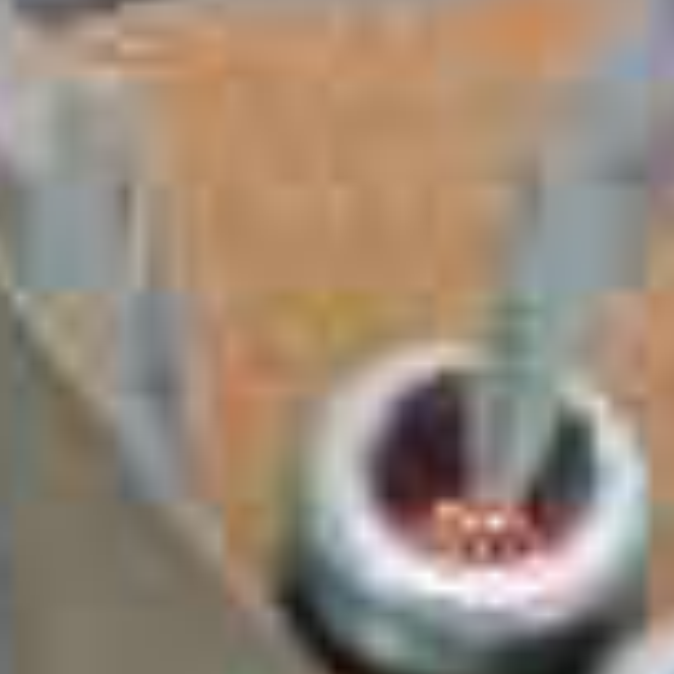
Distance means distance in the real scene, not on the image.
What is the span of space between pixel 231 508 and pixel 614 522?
0.280 feet

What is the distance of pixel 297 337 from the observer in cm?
32.3

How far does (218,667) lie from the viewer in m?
0.324

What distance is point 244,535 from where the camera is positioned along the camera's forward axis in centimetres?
28.5

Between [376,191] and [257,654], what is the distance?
128 millimetres

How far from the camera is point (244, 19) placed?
1.338 ft

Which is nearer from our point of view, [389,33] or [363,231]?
[363,231]

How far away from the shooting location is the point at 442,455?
24.5 cm

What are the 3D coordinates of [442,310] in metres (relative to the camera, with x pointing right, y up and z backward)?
(0.025, 0.006, -0.330)

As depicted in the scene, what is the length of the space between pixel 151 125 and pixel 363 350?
9.7 cm

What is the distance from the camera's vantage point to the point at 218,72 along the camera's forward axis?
39.1 centimetres

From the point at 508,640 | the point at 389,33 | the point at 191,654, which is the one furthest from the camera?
the point at 389,33

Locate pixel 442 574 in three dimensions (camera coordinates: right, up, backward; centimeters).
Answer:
(1.8, -4.1, -23.5)

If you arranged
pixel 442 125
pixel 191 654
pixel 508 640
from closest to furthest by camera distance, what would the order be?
pixel 508 640 → pixel 191 654 → pixel 442 125

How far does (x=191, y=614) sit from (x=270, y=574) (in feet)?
0.175

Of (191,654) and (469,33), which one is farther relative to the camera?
(469,33)

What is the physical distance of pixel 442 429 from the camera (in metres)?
0.248

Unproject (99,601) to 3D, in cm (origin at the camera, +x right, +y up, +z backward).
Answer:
(-7.1, -7.9, -41.4)

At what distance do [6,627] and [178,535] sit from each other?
4.510 ft

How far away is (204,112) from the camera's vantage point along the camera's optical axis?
1.244 feet

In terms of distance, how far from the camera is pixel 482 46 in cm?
40.1

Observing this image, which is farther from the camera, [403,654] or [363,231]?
[363,231]

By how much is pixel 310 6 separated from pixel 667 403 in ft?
0.562
